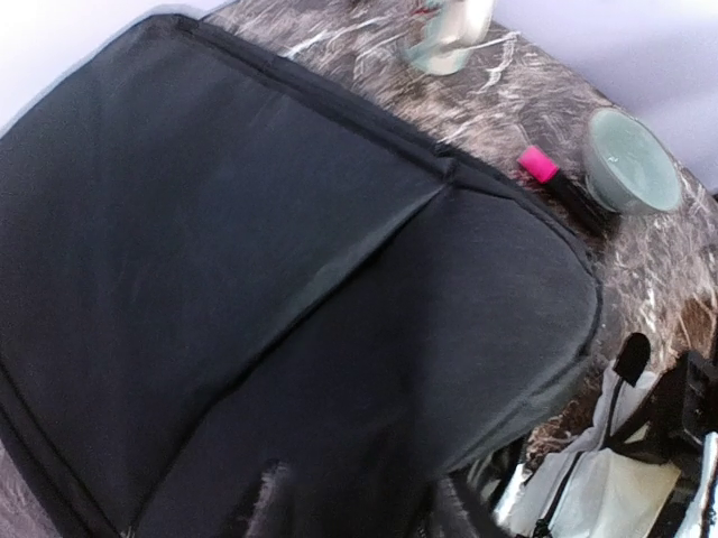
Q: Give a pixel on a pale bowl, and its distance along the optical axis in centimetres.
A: [632, 163], 30.7 cm
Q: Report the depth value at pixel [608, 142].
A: 30.3 cm
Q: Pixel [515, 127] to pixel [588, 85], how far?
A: 19.0 cm
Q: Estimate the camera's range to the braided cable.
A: Not in the image
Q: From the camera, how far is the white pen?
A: Not visible
